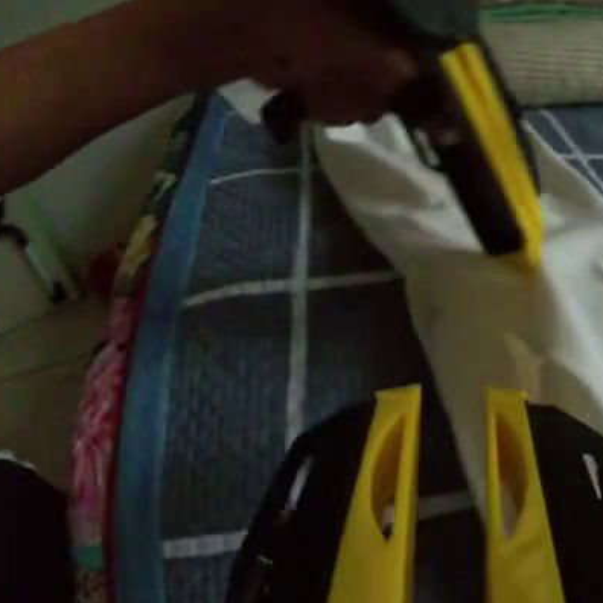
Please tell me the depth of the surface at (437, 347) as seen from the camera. 250 mm
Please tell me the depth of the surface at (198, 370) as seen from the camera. 311 mm
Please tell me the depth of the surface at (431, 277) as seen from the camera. 281 mm
